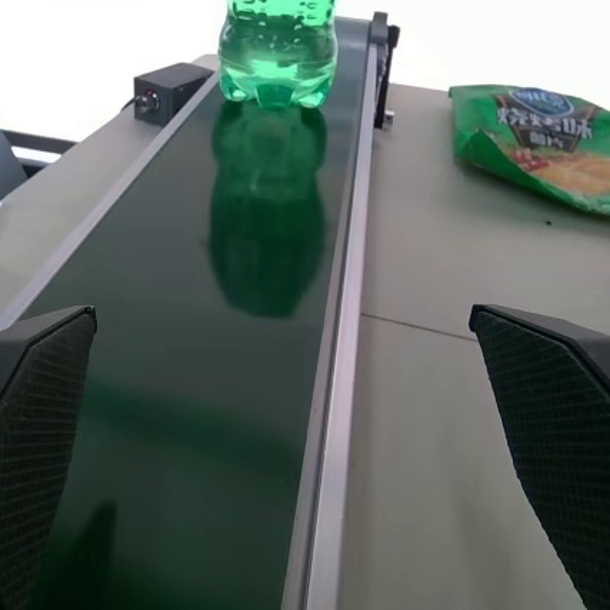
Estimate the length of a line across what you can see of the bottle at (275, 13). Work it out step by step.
Physical size ≈ 5.3 cm
Opposite edges: (228, 12), (333, 16)
Apparent size = √((333 - 228)² + (16 - 12)²) = 105 px
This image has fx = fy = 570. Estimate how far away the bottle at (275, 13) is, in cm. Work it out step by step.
Depth = focal length × physical size / apparent size = 570 × 5.3 / 105 = 28.8 cm
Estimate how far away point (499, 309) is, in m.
0.097
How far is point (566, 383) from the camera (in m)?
0.074
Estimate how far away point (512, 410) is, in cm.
9.0
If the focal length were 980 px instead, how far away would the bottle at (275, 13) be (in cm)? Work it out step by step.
Depth = focal length × physical size / apparent size = 980 × 5.3 / 105 = 49.5 cm
